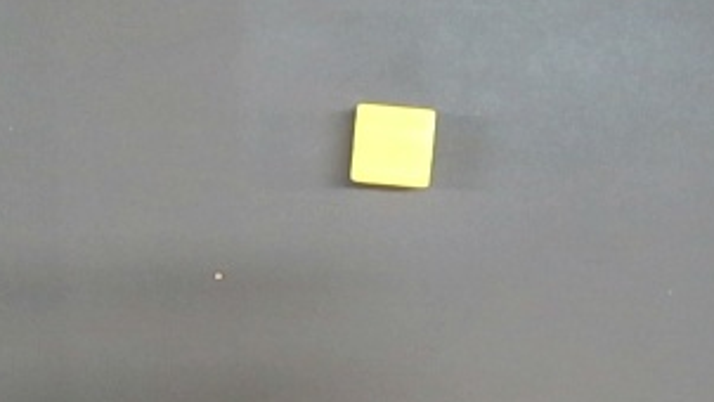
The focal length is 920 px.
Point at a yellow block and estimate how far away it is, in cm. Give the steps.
Pixel: (393, 135)
Opposite edges: (389, 186), (397, 106)
Size in pixels = √((397 - 389)² + (186 - 106)²) = 80 px
Actual size ≈ 5.0 cm
Depth = focal length · actual size / size in pixels = 920 · 5.0 / 80 = 57.5 cm
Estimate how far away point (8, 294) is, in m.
0.633
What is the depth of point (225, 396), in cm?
64.0
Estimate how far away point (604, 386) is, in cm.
63.6
